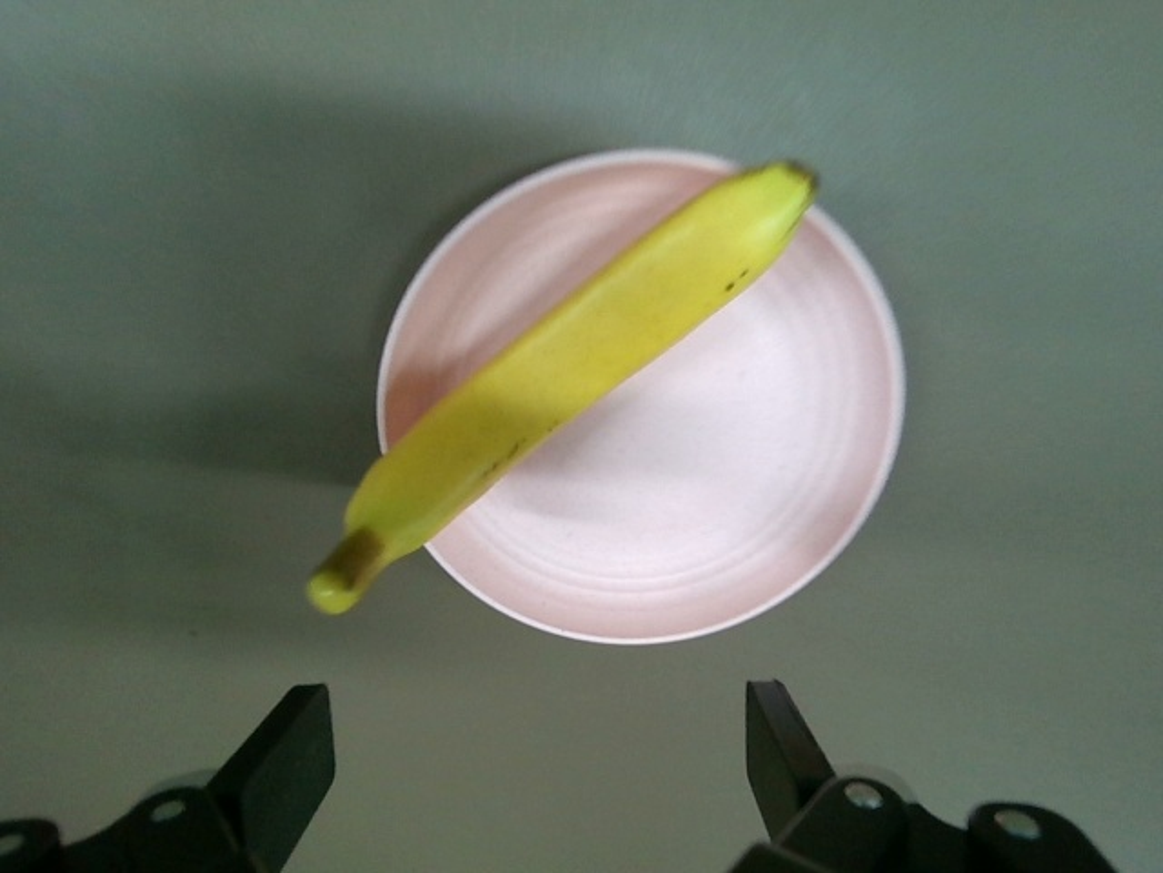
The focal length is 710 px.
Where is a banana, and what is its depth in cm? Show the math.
Pixel: (696, 262)
Edge pixels: (521, 337), (581, 410)
Span in pixels = sqrt((581 - 521)**2 + (410 - 337)**2) = 94 px
Physical span ~ 3.2 cm
Depth = focal length * physical span / span in pixels = 710 * 3.2 / 94 = 24.2 cm
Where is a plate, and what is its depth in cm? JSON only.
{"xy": [720, 477], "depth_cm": 29.0}
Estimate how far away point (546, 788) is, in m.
0.37
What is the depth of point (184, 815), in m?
0.10
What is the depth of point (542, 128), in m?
0.25
